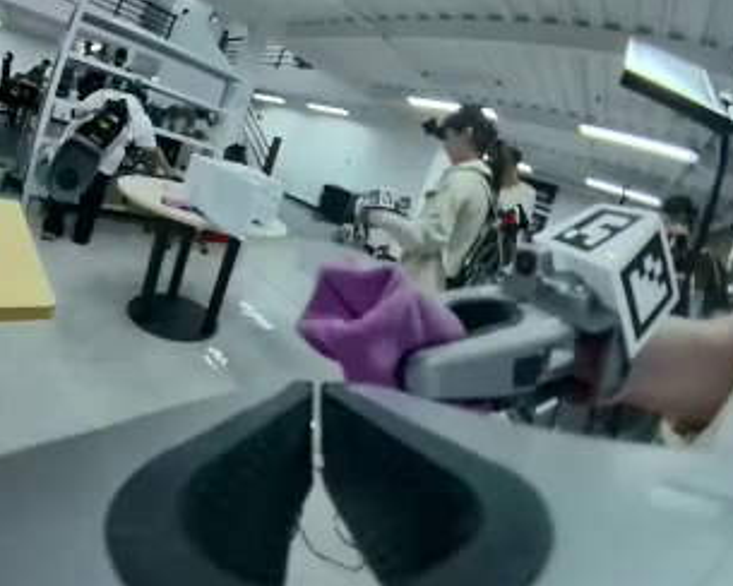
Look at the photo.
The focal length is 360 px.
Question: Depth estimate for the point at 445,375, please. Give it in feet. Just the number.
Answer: 0.6

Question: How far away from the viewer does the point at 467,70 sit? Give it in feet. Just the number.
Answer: 11.6

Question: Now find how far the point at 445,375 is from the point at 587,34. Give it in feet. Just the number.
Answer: 10.1

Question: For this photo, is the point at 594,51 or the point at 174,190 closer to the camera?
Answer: point at 174,190

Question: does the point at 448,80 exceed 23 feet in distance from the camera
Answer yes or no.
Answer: no

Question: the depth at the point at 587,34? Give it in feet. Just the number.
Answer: 6.7

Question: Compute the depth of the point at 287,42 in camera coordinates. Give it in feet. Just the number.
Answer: 12.2

